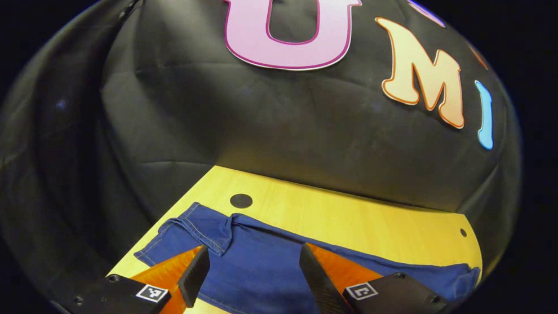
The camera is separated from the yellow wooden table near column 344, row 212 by 42.5 centimetres.
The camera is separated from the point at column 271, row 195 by 45.0 centimetres.
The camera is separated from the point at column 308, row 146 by 42.1 centimetres.
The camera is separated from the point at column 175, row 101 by 40.2 centimetres.
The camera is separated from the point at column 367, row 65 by 29.4 centimetres.
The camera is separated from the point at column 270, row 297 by 19.3 centimetres.
